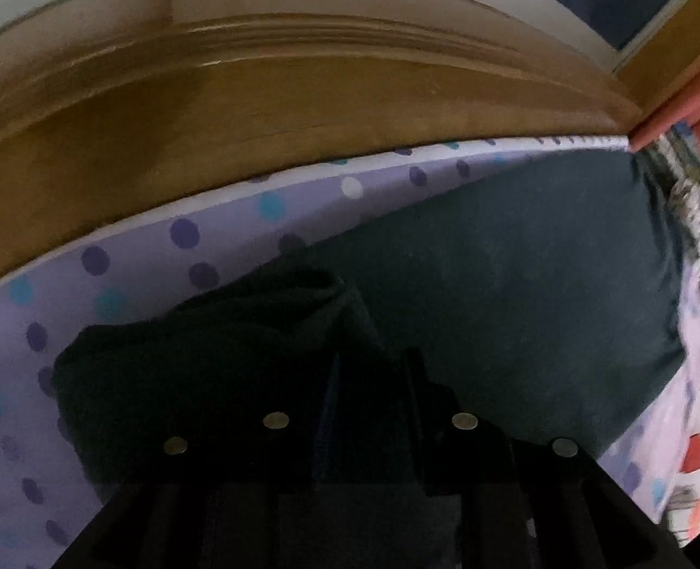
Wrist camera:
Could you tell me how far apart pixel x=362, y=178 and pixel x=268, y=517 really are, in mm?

153

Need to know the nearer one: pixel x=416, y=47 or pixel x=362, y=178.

pixel x=416, y=47

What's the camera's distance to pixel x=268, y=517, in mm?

48

